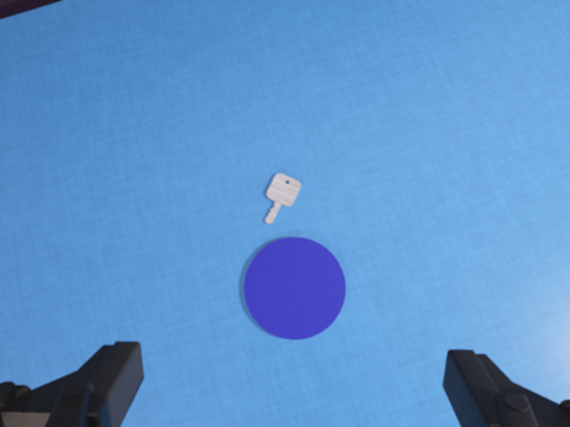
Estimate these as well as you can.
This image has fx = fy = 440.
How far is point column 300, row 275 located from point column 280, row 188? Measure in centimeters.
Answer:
About 8.6 centimeters.
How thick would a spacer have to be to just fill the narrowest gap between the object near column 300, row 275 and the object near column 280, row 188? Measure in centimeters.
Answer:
About 1.8 centimeters.
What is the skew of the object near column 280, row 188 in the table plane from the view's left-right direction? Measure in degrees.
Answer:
About 65 degrees.
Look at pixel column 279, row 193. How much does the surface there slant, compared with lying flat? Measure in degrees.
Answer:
About 0 degrees.
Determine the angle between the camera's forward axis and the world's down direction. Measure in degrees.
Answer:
About 13 degrees.
